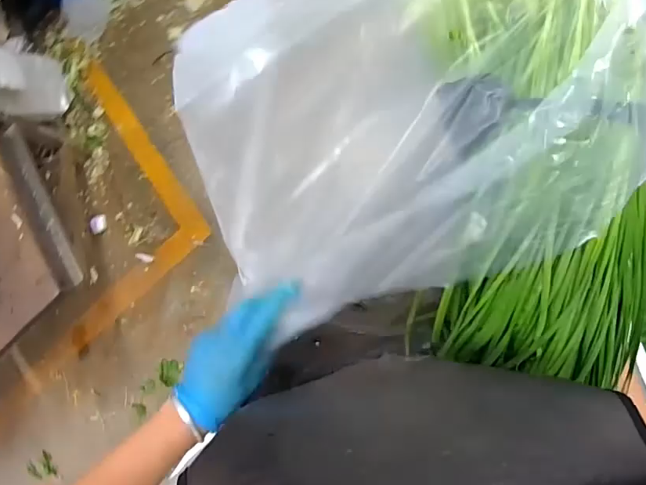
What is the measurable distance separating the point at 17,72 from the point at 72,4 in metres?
0.48

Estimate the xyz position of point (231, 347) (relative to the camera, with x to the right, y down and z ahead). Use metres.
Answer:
(-0.087, 0.096, 0.438)

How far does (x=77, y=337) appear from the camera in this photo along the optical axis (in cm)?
147.4

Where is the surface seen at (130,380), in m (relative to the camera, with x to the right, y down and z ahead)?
(-0.656, 0.442, 1.478)

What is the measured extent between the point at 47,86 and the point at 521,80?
1376 millimetres

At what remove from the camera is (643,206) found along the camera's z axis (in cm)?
33.6

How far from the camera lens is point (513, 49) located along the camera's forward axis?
0.32 meters

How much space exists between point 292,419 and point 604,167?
11.19 inches

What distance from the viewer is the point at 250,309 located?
0.45 metres

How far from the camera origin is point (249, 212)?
44.4 cm

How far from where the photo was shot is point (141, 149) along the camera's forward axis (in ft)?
4.88

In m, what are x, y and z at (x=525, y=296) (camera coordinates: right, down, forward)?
(0.154, 0.040, 0.344)

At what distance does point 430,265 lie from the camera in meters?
0.36

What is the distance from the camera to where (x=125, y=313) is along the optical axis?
148.9cm

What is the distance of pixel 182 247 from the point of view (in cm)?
146.5
